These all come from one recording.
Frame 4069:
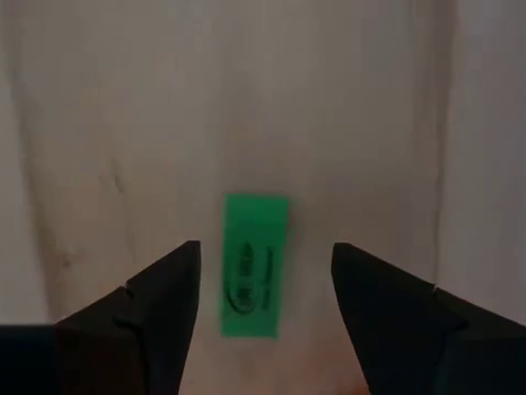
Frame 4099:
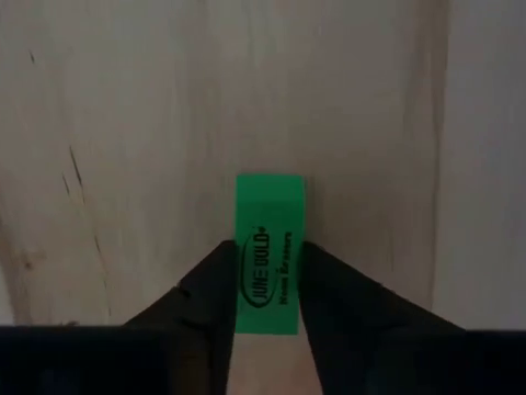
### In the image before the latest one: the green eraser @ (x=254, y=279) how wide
It measures about 21 mm.

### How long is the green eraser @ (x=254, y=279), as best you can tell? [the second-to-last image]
Probably 51 mm.

